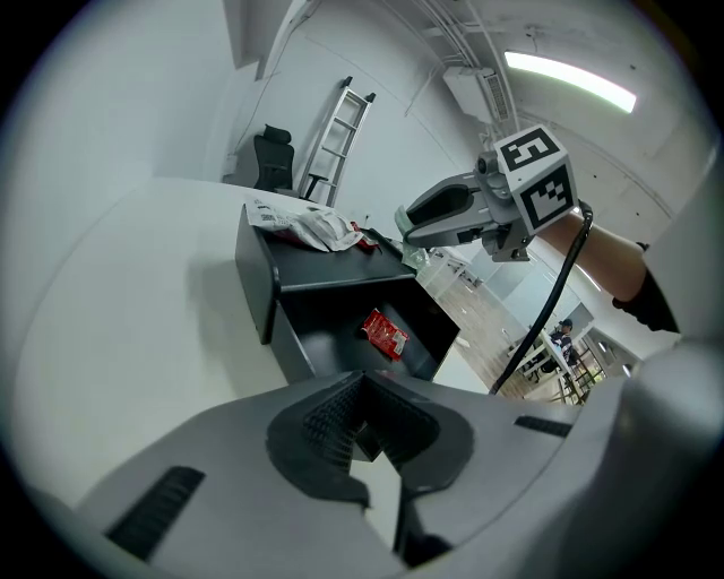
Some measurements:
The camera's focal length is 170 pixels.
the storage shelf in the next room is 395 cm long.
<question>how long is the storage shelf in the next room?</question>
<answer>395 cm</answer>
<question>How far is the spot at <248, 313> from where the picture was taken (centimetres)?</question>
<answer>~16.6 cm</answer>
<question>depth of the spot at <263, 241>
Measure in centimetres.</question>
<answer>~13.3 cm</answer>
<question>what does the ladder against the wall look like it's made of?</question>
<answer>metal, probably aluminum</answer>
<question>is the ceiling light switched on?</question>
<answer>yes, it's lit</answer>
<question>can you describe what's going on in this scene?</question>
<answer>a gripper is pointed at a black box with an open drawer on a white table, with packets on top and a red one inside. another gripper with black and white markers is held out on the right by someone's arm. behind them is a white room with a chair, a ladder and someone sitting in the distance.</answer>
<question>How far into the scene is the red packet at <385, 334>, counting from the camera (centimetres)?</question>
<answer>~22.9 cm</answer>
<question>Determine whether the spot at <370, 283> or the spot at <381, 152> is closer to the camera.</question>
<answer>the spot at <370, 283></answer>
